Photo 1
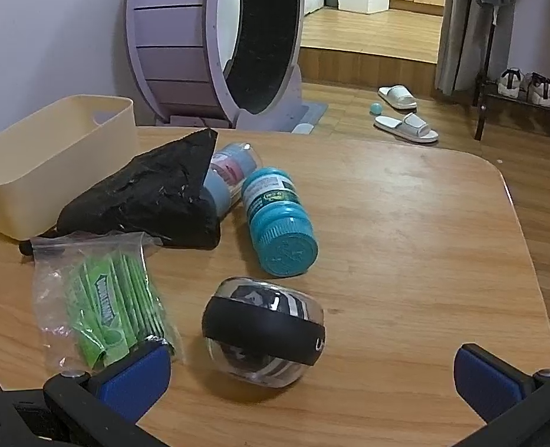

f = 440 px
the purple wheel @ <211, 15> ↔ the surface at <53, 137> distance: 70cm.
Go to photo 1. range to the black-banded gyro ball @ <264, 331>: 22cm.
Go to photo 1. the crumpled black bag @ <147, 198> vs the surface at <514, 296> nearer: The surface at <514, 296>.
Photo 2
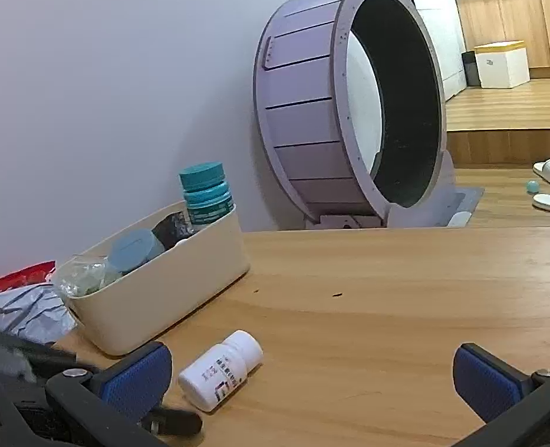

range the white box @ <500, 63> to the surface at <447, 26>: 46cm.
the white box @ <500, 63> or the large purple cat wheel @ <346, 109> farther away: The white box.
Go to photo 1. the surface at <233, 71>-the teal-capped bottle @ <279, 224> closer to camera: The teal-capped bottle @ <279, 224>.
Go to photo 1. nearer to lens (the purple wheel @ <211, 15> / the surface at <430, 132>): The purple wheel @ <211, 15>.
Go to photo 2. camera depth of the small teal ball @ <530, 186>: 152cm.
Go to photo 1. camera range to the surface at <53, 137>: 50cm.
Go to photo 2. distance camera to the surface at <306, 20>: 115cm.
